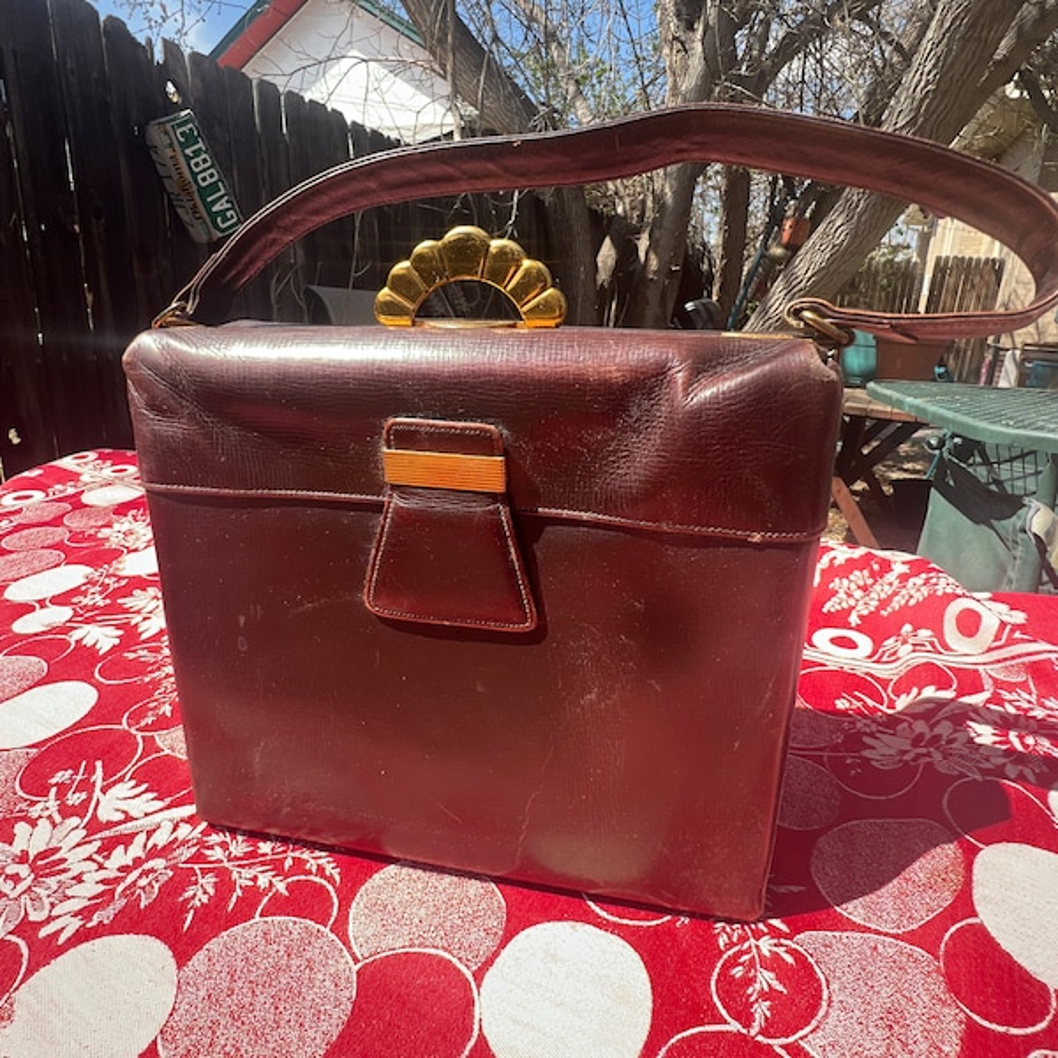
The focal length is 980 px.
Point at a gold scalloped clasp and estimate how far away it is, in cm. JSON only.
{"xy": [475, 268], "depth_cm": 36.8}
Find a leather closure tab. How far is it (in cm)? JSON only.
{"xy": [448, 531], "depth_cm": 32.7}
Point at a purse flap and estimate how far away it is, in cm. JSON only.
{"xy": [533, 397], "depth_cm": 31.4}
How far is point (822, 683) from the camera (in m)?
0.514
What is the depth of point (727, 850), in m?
0.340
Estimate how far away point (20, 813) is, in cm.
40.4
